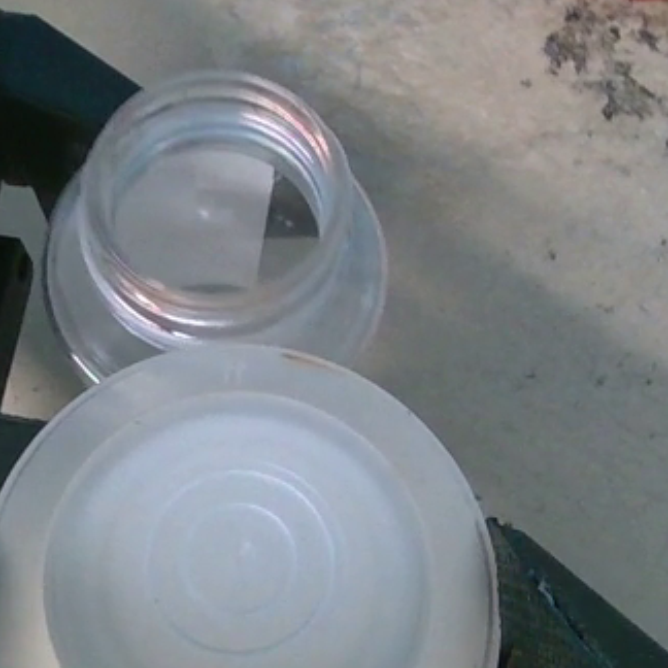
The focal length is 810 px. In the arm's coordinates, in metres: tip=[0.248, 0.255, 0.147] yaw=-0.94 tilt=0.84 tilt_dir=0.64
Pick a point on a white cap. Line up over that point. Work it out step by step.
White cap: at (236, 582)
Going straight down, the gripper lands at: (241, 573)
Gap right in the picture ≈ -0.001 m
Gap up in the picture ≈ -0.001 m
Picture right, in the arm's axes = (cos(yaw), sin(yaw)) = (cos(-0.94), sin(-0.94)) = (0.590, -0.808)
Picture up, in the arm's axes = (-sin(yaw), cos(yaw)) = (0.808, 0.590)
Move = gap right · picture right + gap up · picture up = -0.001 · (0.590, -0.808) + (-0.001) · (0.808, 0.590) = (-0.001, 0.000) m
Target = tip + move = (0.248, 0.255) + (-0.001, 0.000) = (0.247, 0.255) m
Length of the move = √((-0.001)² + 0.000²) = 0.001 m
Lined up before moving (within 0.02 m)? 0.001 < 0.02, so yes
